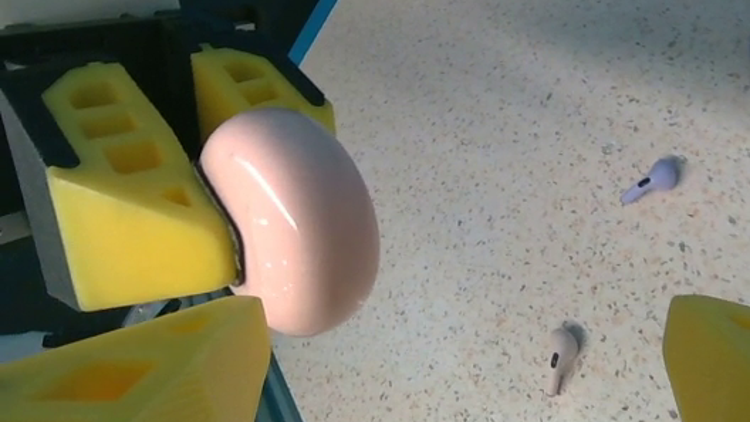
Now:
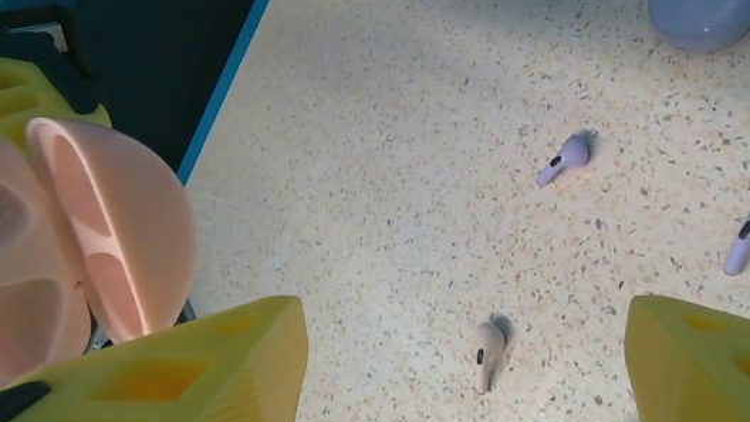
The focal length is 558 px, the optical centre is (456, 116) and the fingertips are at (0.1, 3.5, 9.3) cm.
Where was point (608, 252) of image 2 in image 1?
[691, 274]
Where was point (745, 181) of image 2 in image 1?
out of view
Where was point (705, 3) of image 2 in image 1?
out of view
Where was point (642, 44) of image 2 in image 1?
[738, 80]
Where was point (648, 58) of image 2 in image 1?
[743, 94]
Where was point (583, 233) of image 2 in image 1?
[665, 254]
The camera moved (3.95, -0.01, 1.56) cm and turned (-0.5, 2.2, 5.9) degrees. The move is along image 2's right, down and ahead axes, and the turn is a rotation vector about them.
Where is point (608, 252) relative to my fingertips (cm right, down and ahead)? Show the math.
Match in image 1: (691, 274)
Lens distortion: small
Corrected for the turn = (691, 274) rotated by (0.5, -2.2, -5.9) degrees = (680, 243)
Shift in x = 680 - 608 = 72 px
Pixels from centre = 680 - 456 = 224 px
Depth = (focal length * move right - pixels from centre * move ahead) / shift = (558 * 3.95 - 224 * 1.56) / 72 = (2204.1 - 349.44) / 72 = 1854.66 / 72 = 25.8 cm
Right of the camera = (x - centre x) * depth / focal length = (608 - 456) * 25.8 / 558 = 7.0 cm
Down from the camera = (y - centre y) * depth / focal length = (252 - 116) * 25.8 / 558 = 6.3 cm
Offset = (right, down, depth) - fingertips = (7.0, 6.3, 25.8) - (0.1, 3.5, 9.3) = (6.9, 2.8, 16.5) cm
Would the fingertips close on that exact spot? no
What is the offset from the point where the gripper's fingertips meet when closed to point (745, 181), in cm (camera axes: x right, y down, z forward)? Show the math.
Match in image 1: out of view, so can't triangulate
Depth by eye ~ 22.0 cm
Right of the camera = (x - centre x) * depth / focal length = (745 - 456) * 22.0 / 558 = 11.4 cm
Down from the camera = (y - centre y) * depth / focal length = (181 - 116) * 22.0 / 558 = 2.6 cm
Offset = (right, down, depth) - fingertips = (11.4, 2.6, 22.0) - (0.1, 3.5, 9.3) = (11.3, -0.9, 12.7) cm
Would the fingertips close on that exact spot? no
